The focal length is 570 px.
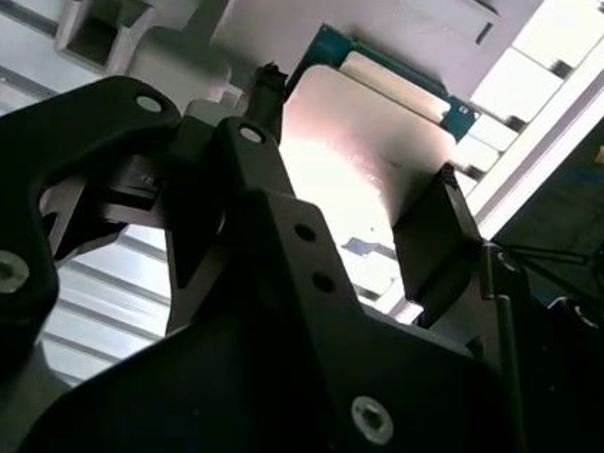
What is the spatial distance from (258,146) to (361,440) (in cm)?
6.2

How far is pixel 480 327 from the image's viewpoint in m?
0.102

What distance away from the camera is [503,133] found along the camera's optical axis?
0.340 metres

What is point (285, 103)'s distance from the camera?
0.136 m

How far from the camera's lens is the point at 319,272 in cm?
8.2

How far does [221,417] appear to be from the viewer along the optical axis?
6.6 cm

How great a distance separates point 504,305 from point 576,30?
0.261m

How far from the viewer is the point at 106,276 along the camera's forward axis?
40.7cm

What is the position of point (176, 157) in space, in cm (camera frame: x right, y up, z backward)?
(-2.3, 1.3, -10.4)

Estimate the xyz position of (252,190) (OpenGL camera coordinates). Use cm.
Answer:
(-0.8, 0.6, -9.3)

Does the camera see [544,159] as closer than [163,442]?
No

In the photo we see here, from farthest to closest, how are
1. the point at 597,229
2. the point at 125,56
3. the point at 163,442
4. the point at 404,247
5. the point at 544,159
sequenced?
the point at 597,229
the point at 544,159
the point at 125,56
the point at 404,247
the point at 163,442

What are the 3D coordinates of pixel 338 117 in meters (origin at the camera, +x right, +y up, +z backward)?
(0.009, 0.027, -0.139)

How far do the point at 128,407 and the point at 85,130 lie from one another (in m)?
0.050

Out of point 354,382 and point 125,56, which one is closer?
point 354,382

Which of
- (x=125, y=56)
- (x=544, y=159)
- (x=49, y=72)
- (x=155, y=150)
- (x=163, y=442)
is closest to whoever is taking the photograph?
(x=163, y=442)

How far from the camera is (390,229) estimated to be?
154 millimetres

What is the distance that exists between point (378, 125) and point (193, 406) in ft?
0.308

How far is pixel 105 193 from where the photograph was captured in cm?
10.4

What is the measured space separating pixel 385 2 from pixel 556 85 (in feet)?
0.375

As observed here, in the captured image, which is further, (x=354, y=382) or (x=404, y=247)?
(x=404, y=247)

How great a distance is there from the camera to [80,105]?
3.82 inches

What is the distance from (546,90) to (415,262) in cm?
23.1
